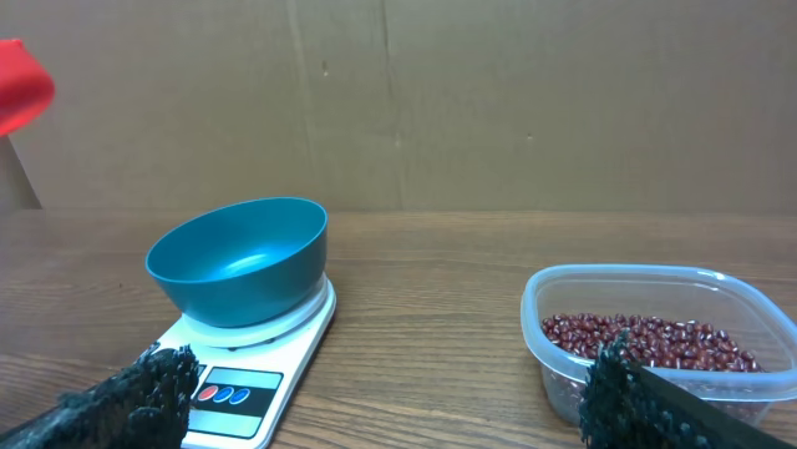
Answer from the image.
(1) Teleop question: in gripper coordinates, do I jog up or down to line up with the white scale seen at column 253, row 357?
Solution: down
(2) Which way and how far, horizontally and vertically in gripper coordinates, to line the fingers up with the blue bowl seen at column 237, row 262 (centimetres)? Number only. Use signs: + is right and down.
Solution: -17.8, 15.5
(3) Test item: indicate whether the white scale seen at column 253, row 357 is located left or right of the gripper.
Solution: left
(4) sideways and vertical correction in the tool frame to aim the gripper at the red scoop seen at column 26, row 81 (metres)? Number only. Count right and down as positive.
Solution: -0.195, -0.051
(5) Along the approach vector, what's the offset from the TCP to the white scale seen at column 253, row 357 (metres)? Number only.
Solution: 0.191
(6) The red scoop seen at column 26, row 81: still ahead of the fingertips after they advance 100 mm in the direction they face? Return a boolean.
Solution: True
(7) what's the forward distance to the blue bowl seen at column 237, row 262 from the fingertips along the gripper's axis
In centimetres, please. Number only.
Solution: 31.7
